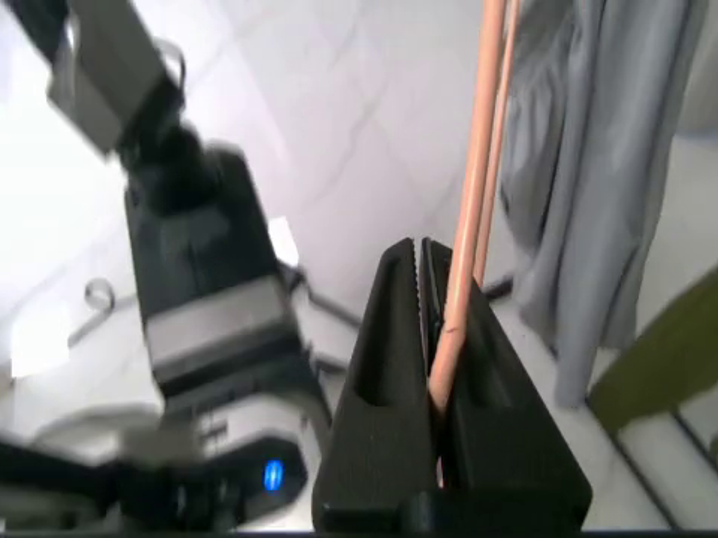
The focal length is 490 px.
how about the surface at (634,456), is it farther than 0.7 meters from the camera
yep
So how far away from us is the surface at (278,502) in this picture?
0.40 meters
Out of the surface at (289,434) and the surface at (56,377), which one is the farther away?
the surface at (56,377)
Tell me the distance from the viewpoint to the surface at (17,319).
1.40 meters
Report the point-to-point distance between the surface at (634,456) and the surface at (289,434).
0.90 meters
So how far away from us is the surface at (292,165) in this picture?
1.58 meters
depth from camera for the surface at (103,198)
1.59 meters
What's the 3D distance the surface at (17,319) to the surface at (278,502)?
1.35 meters
